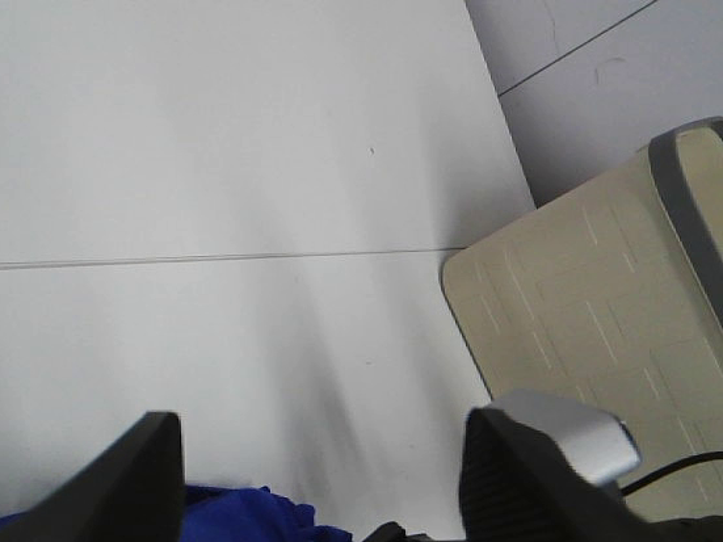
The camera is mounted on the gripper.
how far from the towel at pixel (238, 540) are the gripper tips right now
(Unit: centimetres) 21.9 centimeters
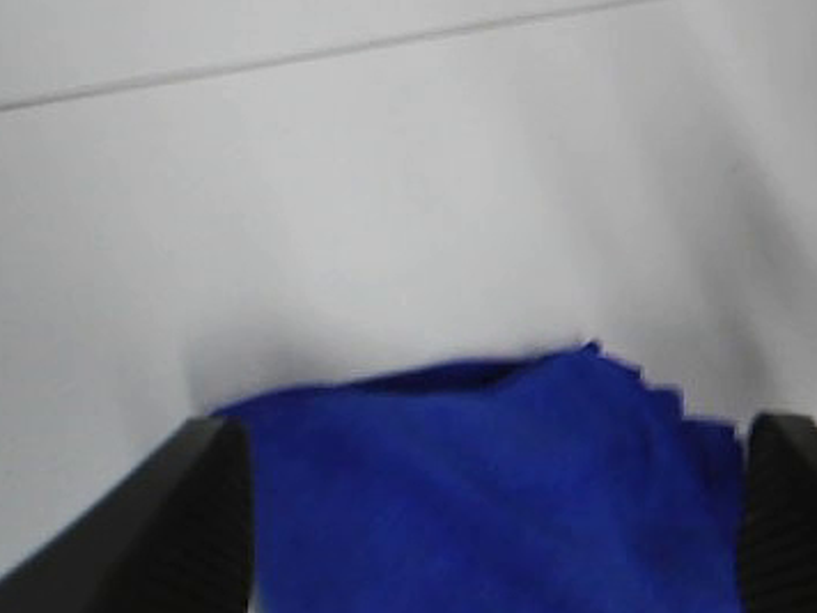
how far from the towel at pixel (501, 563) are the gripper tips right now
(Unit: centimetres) 23.6 centimeters
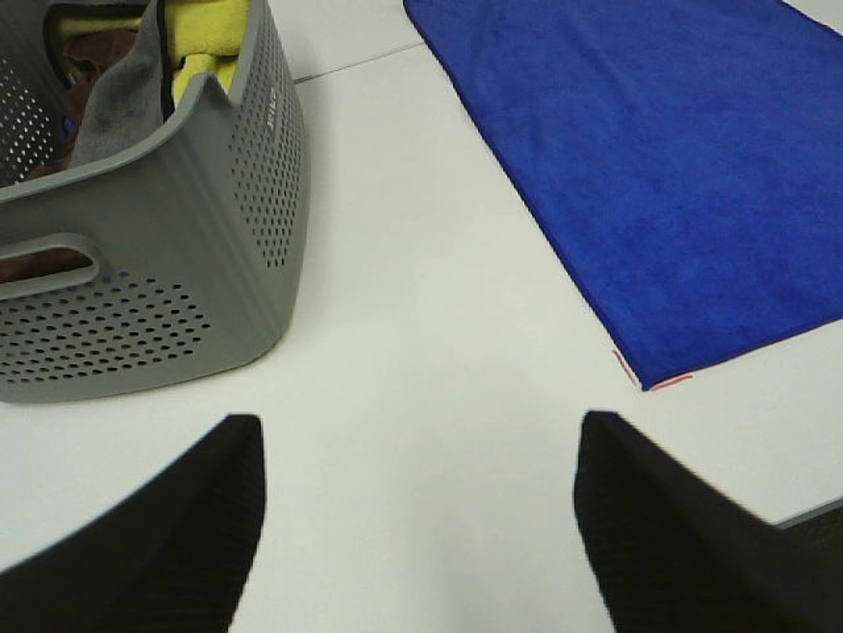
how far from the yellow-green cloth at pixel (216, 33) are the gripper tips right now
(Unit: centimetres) 44.2 centimeters
